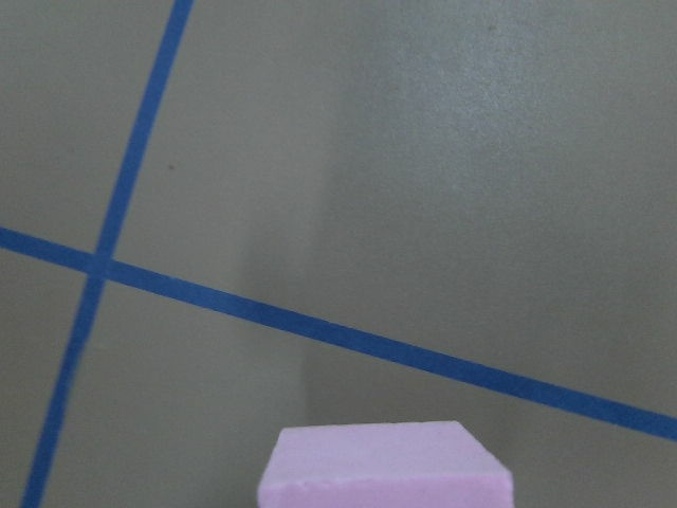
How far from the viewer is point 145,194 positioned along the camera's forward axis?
0.245 meters

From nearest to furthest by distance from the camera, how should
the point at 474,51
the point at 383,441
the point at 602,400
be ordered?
1. the point at 383,441
2. the point at 602,400
3. the point at 474,51

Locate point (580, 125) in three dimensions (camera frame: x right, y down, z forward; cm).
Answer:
(11.5, -6.0, 23.2)

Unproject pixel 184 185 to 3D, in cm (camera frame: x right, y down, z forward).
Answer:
(-7.7, -3.3, 24.4)

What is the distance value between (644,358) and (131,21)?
0.301 meters

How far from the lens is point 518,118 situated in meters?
0.234

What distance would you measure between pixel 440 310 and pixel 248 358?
0.307ft

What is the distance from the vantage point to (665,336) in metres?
0.219

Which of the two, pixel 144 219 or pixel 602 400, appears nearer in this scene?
pixel 602 400

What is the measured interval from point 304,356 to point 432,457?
11.5 cm

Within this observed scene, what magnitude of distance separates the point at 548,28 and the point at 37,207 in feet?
0.889

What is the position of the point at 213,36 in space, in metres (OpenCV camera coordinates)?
(-0.065, -0.111, 0.251)

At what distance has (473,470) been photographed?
114mm

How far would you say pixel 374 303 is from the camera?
23.0 centimetres

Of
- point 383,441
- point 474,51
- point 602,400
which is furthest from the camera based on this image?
point 474,51

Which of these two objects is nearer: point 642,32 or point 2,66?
point 642,32

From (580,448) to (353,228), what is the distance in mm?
142

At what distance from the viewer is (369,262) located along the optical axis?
0.232 meters

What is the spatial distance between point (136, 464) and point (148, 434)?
1.5 cm

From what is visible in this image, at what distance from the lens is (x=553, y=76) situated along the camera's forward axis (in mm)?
235

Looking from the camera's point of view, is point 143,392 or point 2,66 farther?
point 2,66

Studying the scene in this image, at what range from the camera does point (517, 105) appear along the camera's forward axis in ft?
0.771

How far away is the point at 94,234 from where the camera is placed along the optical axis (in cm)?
24.5
